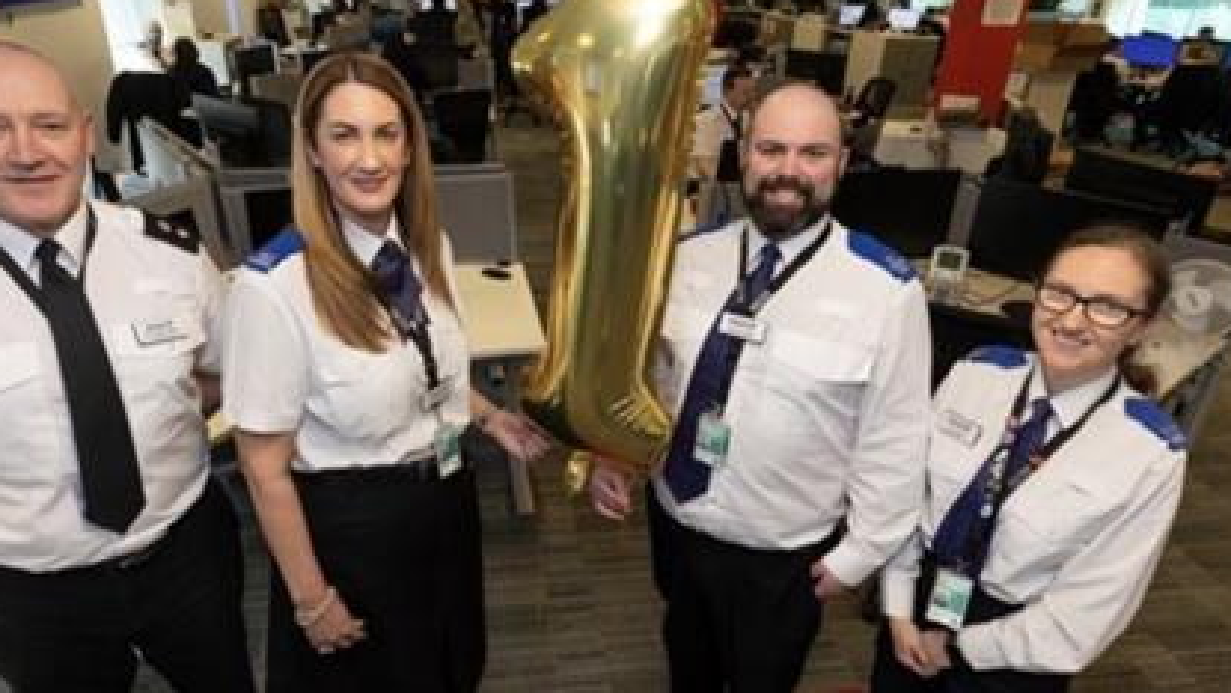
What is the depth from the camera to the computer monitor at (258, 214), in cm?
257.0
